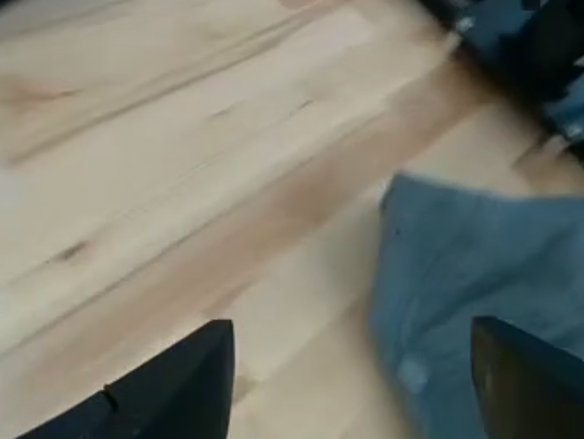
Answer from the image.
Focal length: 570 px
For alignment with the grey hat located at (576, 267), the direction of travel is right.
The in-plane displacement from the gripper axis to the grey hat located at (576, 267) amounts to 12.1 centimetres right and 4.7 centimetres down.
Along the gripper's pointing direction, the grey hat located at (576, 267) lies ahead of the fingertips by 16.0 centimetres.
